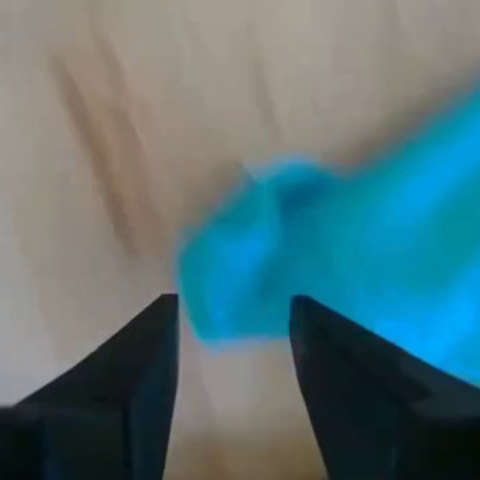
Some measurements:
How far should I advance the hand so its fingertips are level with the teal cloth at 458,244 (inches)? 1.6 inches from the fingertips.
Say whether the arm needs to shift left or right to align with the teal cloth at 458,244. Hmm, right.
